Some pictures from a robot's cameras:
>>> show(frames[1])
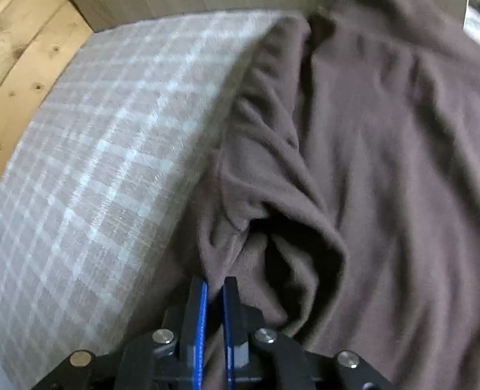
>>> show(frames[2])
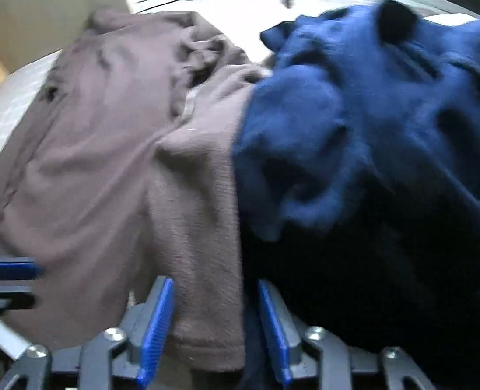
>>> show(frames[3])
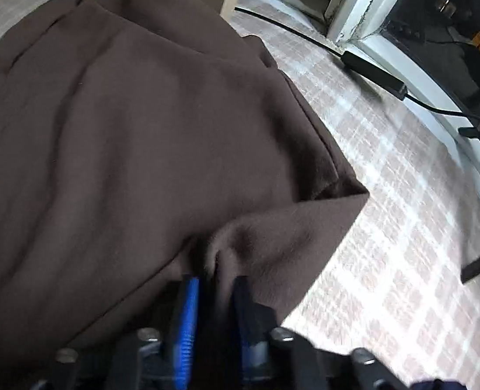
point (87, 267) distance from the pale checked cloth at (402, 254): 19.6cm.
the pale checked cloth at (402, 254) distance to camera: 16.5cm.
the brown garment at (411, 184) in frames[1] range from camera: 13.5cm.
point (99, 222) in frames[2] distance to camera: 25.5cm.
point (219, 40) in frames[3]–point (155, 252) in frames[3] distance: 14.5cm.
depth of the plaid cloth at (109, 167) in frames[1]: 22.8cm.
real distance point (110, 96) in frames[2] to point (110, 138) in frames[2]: 8.0cm.
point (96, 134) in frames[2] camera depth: 31.0cm.
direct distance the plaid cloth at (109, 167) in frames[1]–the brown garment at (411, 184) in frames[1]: 24.0cm.
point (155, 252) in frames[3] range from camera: 11.5cm.
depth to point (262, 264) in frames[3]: 11.9cm.
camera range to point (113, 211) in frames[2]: 25.8cm.
